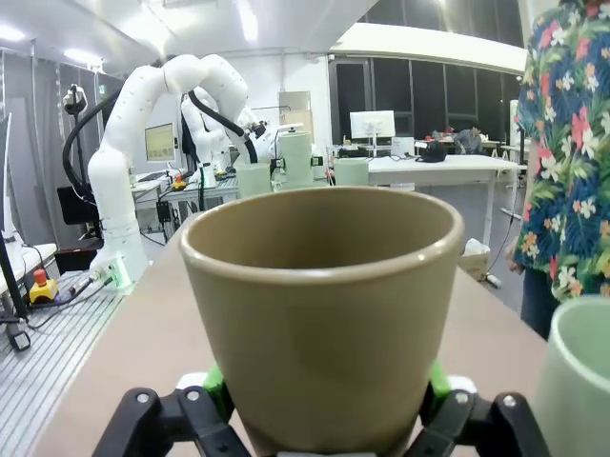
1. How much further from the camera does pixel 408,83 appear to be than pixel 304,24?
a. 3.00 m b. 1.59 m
b.
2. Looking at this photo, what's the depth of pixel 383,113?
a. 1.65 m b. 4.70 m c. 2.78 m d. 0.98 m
b.
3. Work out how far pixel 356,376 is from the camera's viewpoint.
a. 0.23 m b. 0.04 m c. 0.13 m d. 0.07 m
d.
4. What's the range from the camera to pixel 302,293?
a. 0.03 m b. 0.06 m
b.
